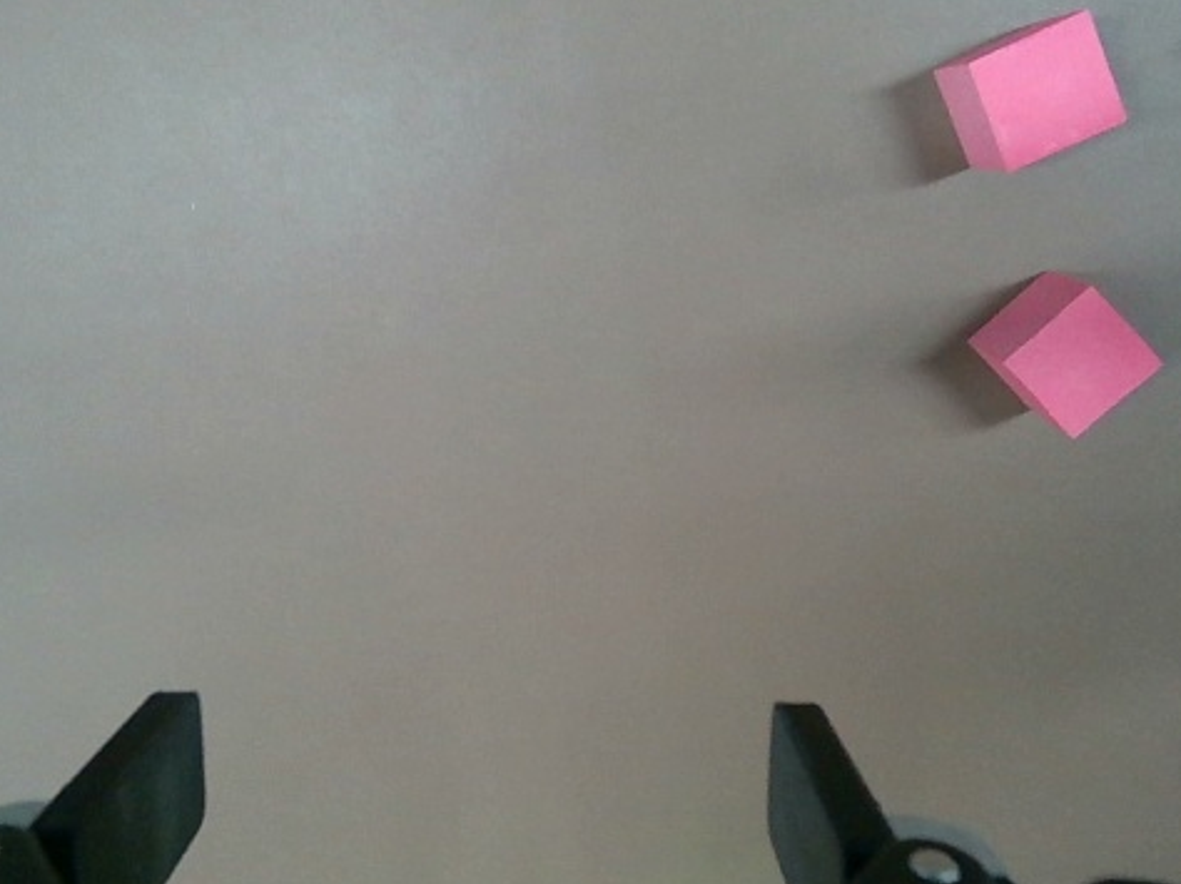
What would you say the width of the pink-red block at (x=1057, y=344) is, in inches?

3.0 in.

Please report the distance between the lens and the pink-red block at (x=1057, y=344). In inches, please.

19.9 in.

